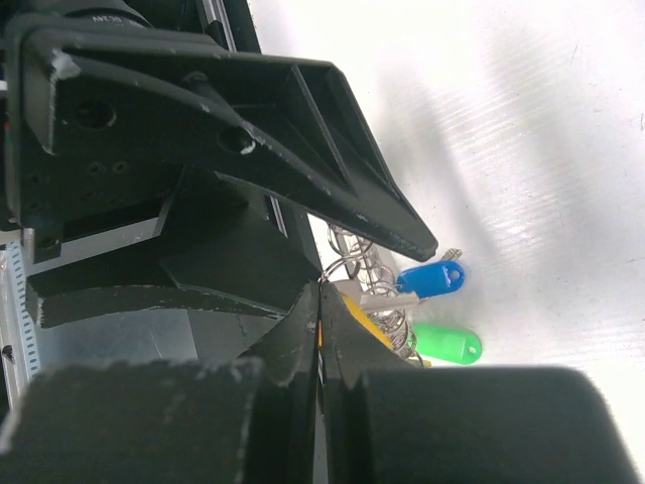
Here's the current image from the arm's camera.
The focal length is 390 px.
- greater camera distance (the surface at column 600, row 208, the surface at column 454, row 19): the surface at column 454, row 19
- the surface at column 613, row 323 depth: 22.6 centimetres
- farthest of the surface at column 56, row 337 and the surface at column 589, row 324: the surface at column 56, row 337
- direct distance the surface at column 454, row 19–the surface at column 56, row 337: 60.1 centimetres
